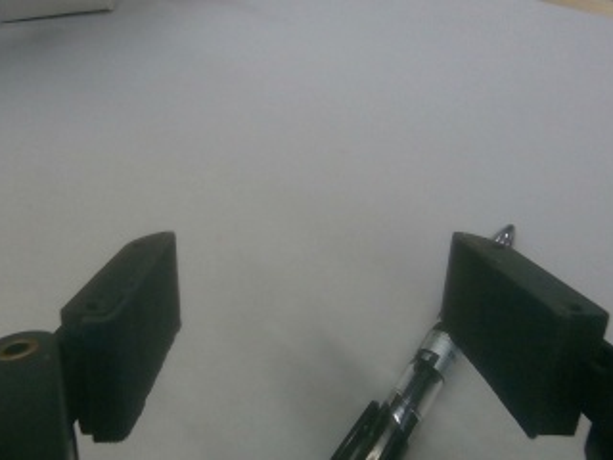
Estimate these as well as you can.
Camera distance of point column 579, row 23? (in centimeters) 30.2
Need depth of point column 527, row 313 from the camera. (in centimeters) 7.5
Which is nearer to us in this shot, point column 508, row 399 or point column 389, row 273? point column 508, row 399
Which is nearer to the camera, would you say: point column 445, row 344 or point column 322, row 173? point column 445, row 344
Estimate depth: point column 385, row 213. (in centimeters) 18.3
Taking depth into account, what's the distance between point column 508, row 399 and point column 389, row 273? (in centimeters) 8.4
